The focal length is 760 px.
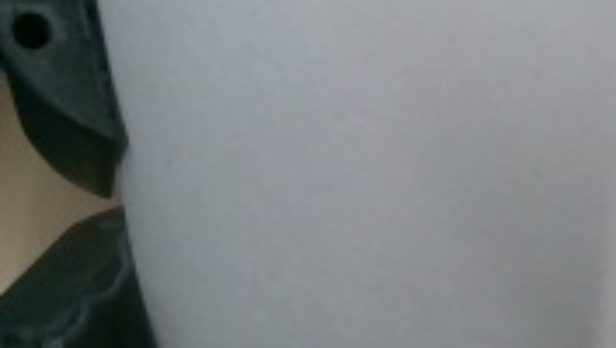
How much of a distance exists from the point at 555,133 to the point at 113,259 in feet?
0.161

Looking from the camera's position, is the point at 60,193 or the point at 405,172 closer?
the point at 405,172

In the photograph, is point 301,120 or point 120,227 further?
point 120,227

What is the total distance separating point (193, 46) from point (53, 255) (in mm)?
35

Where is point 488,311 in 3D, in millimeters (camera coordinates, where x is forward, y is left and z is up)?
(58, -14, -11)

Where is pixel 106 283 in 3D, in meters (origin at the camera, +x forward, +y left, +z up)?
(0.077, 0.020, -0.011)

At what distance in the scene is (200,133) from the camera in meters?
0.063

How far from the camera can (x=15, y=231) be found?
0.944 feet

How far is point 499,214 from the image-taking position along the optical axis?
0.182 feet

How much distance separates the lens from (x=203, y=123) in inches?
2.46

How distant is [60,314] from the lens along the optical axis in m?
0.070

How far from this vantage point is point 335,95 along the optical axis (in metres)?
0.056

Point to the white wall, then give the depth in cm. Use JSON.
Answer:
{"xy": [433, 210], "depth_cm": 5.6}

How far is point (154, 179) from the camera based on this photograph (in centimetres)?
6.9

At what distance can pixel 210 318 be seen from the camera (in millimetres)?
68

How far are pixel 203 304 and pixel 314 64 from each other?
26mm

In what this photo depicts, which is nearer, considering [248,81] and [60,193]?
[248,81]
